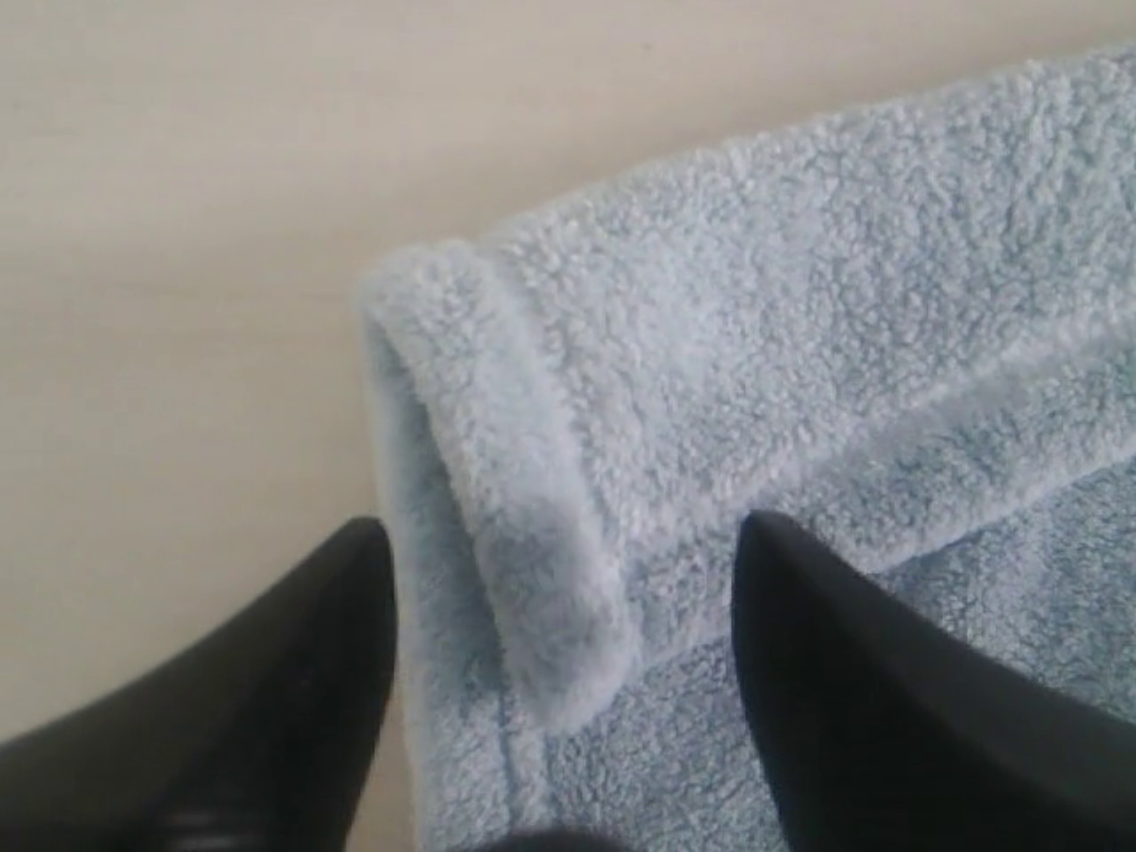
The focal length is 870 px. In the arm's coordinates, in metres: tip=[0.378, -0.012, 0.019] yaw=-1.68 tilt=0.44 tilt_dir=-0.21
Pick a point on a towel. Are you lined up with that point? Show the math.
Towel: pixel (854, 320)
Where the gripper would land: (571, 604)
Gap right in the picture ≈ 0.048 m
Gap up in the picture ≈ 0.046 m
Picture right, in the arm's axes = (cos(yaw), sin(yaw)) = (cos(-1.68), sin(-1.68)) = (-0.109, -0.994)
Picture up, in the arm's axes = (-sin(yaw), cos(yaw)) = (0.994, -0.109)
Move = gap right * picture right + gap up * picture up = 0.048 * (-0.109, -0.994) + 0.046 * (0.994, -0.109) = (0.040, -0.053) m
Goal = tip + move = (0.378, -0.012) + (0.040, -0.053) = (0.418, -0.065) m
Distance to move = sqrt(0.040^2 + (-0.053)^2) = 0.066 m
Lined up (within 0.02 m)? 0.066 >= 0.02, so no
